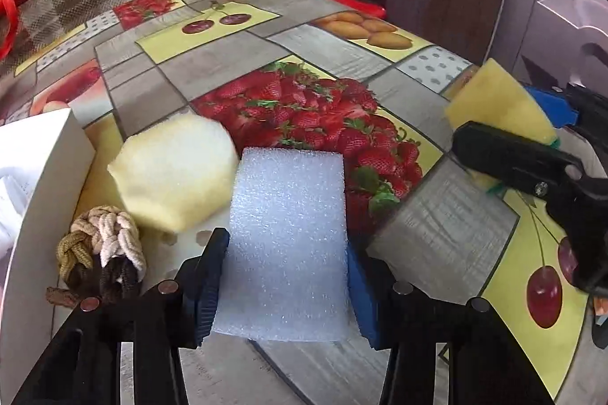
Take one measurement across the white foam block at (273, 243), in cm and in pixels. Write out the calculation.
Physical span ~ 4.7 cm
Opposite edges: (229, 241), (345, 248)
Apparent span = sqrt((345 - 229)**2 + (248 - 241)**2) = 116 px
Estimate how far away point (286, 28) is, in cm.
27.0
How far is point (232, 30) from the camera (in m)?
0.274
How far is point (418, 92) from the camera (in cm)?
19.4
